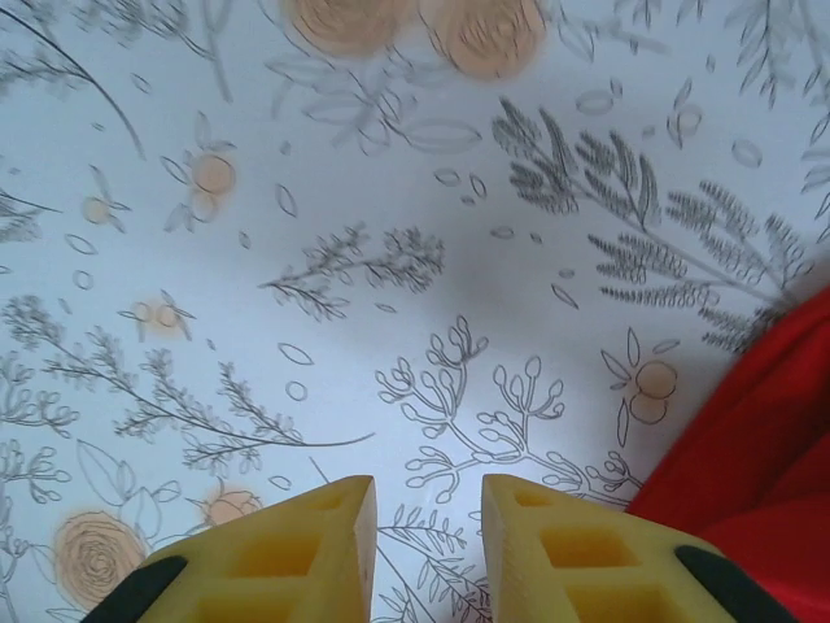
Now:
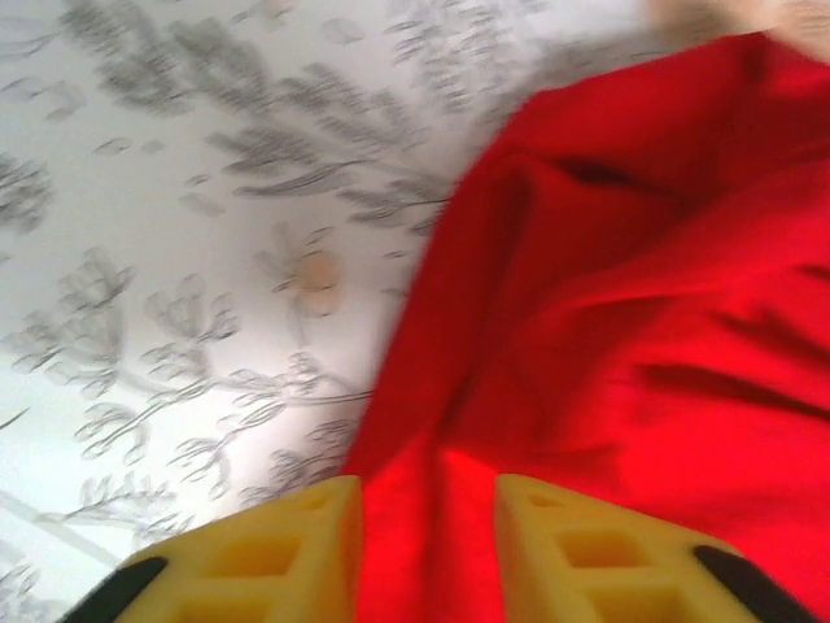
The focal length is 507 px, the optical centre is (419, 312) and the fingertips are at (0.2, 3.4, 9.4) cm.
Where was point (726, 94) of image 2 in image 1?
out of view
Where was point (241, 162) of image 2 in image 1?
[609, 265]
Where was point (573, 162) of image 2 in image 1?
out of view
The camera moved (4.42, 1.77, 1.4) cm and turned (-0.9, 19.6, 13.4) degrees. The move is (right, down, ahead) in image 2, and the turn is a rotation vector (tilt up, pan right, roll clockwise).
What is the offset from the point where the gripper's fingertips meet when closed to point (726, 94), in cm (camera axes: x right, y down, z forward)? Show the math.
Match in image 1: out of view, so can't triangulate
Depth by eye ≈ 12.9 cm
Right of the camera = (x − centre x) × depth ÷ focal length = (726 − 419) × 12.9 ÷ 507 = 7.8 cm
Down from the camera = (y − centre y) × depth ÷ focal length = (94 − 312) × 12.9 ÷ 507 = -5.5 cm
Offset = (right, down, depth) − fingertips = (7.8, -5.5, 12.9) − (0.2, 3.4, 9.4) = (7.6, -8.9, 3.5) cm
Between the fingers? no
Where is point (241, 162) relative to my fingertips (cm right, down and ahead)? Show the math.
Match in image 1: (609, 265)
Lens distortion: small
Corrected for the turn = (609, 265) rotated by (0.9, -19.6, -13.4) degrees = (413, 239)
Parallax in x = 413 − 241 = 172 px
Pixels from centre = 413 − 419 = -6 px
Depth = (focal length × move right − pixels from centre × move ahead) ÷ parallax = (507 × 4.42 − (-6) × 1.4) ÷ 172 = (2240.94 − (-8.4)) ÷ 172 = 2249.34 ÷ 172 = 13.1 cm
Right of the camera = (x − centre x) × depth ÷ focal length = (241 − 419) × 13.1 ÷ 507 = -4.6 cm
Down from the camera = (y − centre y) × depth ÷ focal length = (162 − 312) × 13.1 ÷ 507 = -3.9 cm
Offset = (right, down, depth) − fingertips = (-4.6, -3.9, 13.1) − (0.2, 3.4, 9.4) = (-4.8, -7.3, 3.7) cm
Between the fingers? no
